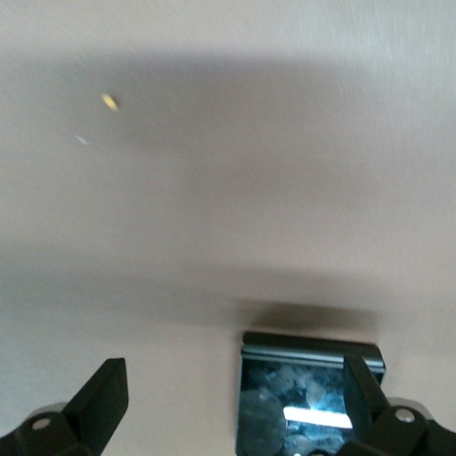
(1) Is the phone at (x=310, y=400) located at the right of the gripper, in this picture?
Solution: Yes.
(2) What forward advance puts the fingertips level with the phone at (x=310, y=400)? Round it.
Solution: 2 cm.
